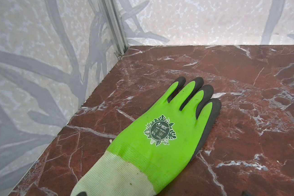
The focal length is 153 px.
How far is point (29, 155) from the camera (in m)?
0.268
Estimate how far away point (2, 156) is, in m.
0.234
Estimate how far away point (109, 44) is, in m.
0.430
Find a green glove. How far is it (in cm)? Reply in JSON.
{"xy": [153, 133], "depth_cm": 20.8}
